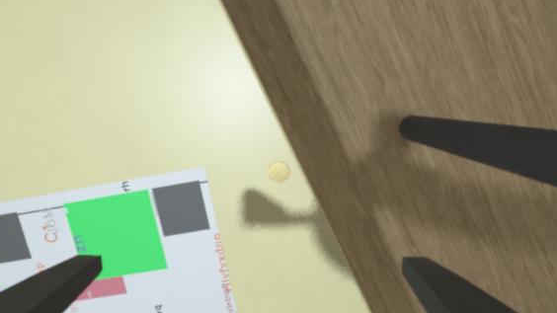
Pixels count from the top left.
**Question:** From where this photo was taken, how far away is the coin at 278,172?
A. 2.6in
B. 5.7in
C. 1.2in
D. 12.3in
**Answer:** D

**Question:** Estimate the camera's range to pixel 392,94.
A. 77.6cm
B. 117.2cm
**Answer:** B

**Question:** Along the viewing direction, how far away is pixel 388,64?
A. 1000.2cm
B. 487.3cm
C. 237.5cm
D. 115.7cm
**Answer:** D

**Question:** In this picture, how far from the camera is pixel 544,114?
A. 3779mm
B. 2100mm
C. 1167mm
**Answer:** C

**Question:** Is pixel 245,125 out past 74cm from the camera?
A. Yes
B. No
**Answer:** B

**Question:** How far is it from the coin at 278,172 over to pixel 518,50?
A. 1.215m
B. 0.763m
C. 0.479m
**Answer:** A

